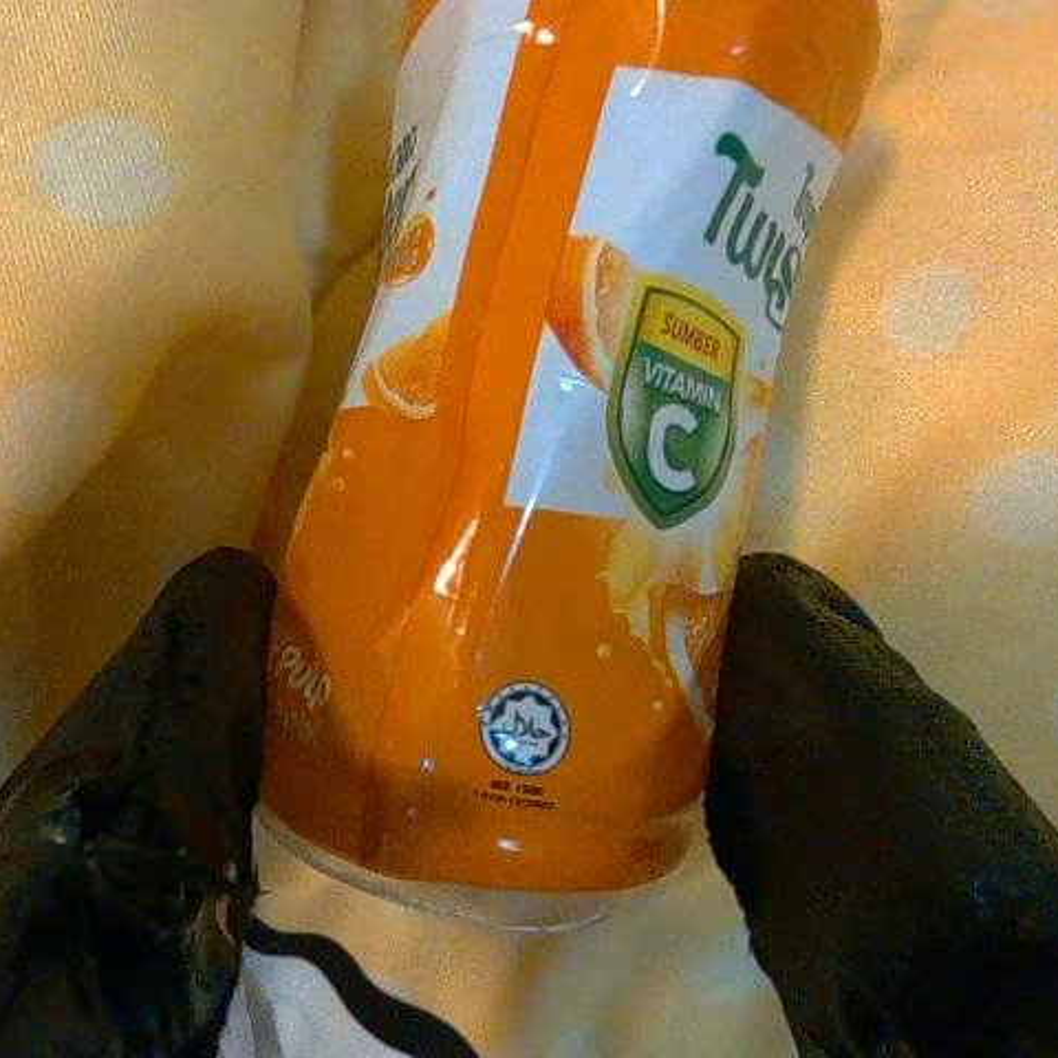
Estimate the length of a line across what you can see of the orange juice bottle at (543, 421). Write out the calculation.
Actual size ≈ 3.9 cm
Endpoints: (352, 376), (757, 473)
Apparent size = sqrt((757 - 352)^2 + (473 - 376)^2) = 416 px
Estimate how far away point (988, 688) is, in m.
0.105
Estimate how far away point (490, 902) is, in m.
0.078
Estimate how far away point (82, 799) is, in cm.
6.3
